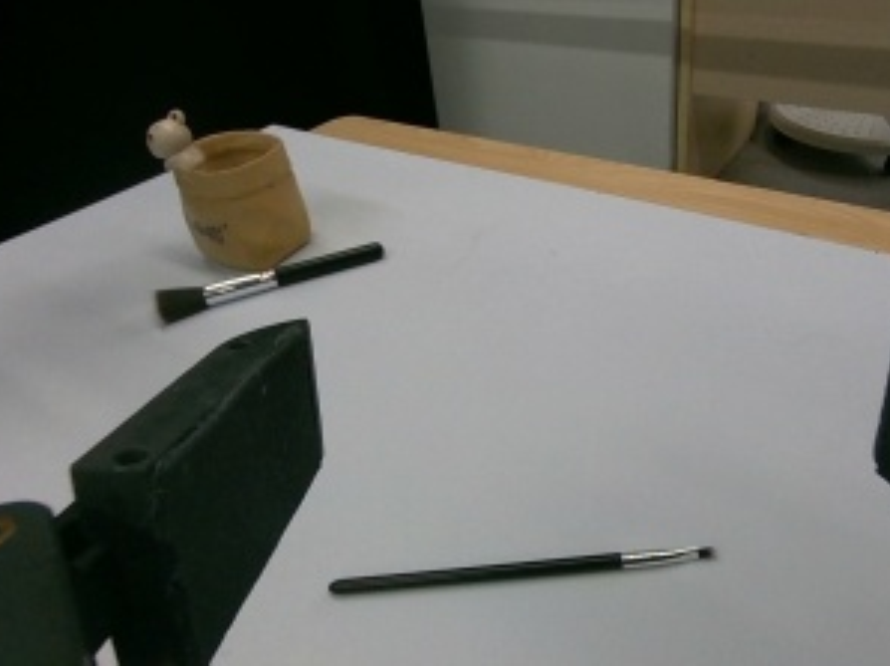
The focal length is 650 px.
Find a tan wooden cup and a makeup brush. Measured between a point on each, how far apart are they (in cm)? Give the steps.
Tan wooden cup: at (243, 207), depth: about 42.4 cm
Makeup brush: at (183, 300), depth: about 41.0 cm
Offset across the image: about 6.9 cm
Depth offset = 42.4 - 41.0 = 1.4 cm
Distance = sqrt(offset across the image^2 + depth offset^2) = sqrt(6.9^2 + 1.4^2) = 7.0 cm
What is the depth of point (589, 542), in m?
0.259
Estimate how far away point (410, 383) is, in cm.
34.5
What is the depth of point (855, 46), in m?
1.292
